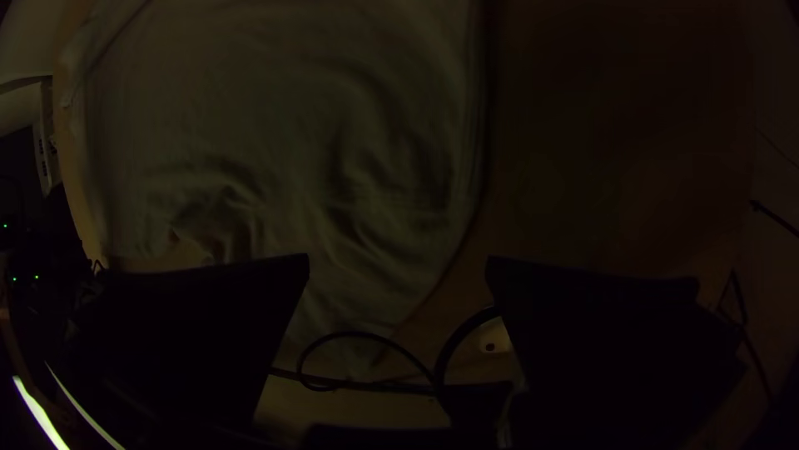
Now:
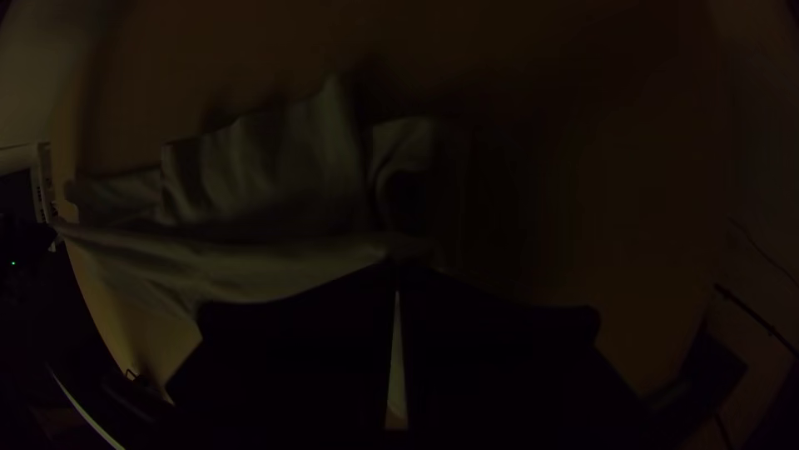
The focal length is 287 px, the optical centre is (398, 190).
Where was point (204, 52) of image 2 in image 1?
out of view
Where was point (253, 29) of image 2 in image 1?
out of view
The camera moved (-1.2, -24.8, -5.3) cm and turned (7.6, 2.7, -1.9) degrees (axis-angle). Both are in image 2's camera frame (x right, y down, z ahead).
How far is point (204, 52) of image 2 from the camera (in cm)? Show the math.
In image 1: out of view, so can't triangulate
Estimated depth ≈ 17.2 cm
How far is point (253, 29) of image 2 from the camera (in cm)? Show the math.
In image 1: out of view, so can't triangulate
Estimated depth ≈ 16.4 cm
